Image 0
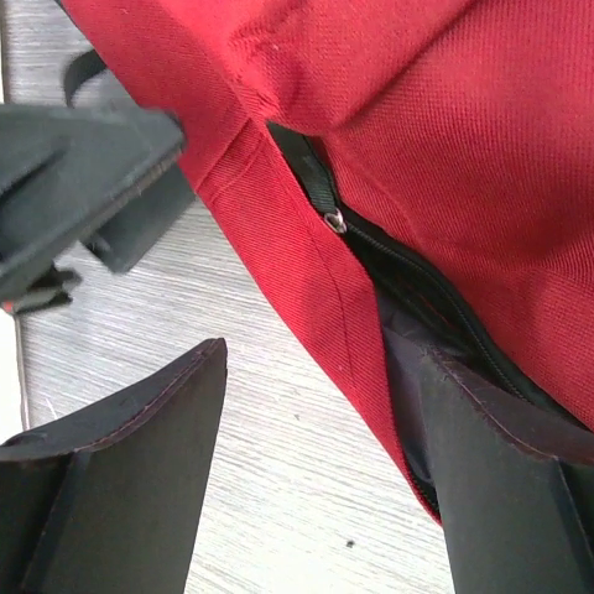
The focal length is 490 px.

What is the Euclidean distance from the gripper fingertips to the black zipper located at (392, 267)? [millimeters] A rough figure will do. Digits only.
52

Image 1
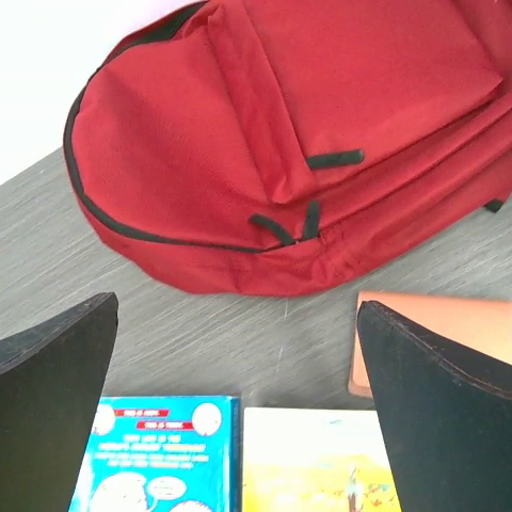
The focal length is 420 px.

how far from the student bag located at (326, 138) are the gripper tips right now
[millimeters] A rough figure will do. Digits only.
219

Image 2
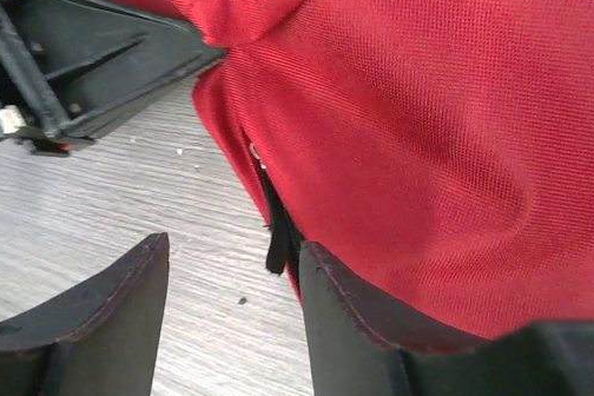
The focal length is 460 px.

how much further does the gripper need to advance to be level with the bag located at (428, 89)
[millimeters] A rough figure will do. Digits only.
41

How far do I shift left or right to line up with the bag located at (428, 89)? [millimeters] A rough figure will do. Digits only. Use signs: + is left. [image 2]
-64

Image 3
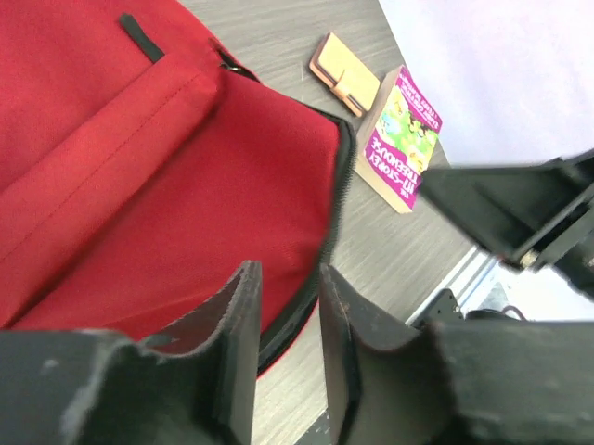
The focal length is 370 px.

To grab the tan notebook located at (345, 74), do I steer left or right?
right

